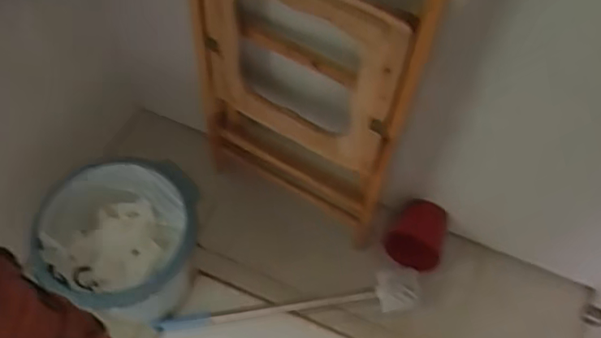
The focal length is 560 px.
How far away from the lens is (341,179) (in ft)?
3.638

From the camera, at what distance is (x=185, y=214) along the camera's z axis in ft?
3.232

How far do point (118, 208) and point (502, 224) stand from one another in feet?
2.594

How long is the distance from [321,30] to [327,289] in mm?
648

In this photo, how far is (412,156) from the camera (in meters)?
1.147

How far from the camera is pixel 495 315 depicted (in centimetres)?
117.5

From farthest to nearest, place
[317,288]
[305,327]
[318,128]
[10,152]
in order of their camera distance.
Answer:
1. [317,288]
2. [305,327]
3. [318,128]
4. [10,152]

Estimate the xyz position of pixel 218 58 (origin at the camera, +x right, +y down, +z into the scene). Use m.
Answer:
(-0.150, -0.200, 1.027)

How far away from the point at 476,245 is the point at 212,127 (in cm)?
63.2

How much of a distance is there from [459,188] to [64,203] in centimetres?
77.1

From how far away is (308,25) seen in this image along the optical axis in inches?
33.36

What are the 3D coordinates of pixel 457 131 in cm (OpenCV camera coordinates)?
(30.0, -7.2, 107.7)

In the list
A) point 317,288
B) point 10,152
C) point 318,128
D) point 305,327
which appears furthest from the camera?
point 317,288

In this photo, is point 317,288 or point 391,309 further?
point 317,288

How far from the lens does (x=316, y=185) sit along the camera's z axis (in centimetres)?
117.4

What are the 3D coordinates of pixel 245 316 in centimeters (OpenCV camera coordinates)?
(-11.3, 30.3, 115.8)

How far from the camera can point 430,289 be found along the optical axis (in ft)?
4.085

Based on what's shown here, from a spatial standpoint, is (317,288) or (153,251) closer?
(153,251)

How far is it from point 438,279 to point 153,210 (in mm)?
632

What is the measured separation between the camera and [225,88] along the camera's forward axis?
3.550 feet

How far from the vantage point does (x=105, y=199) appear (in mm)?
1083

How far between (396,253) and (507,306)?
0.254m

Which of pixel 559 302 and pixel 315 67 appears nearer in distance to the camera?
pixel 315 67
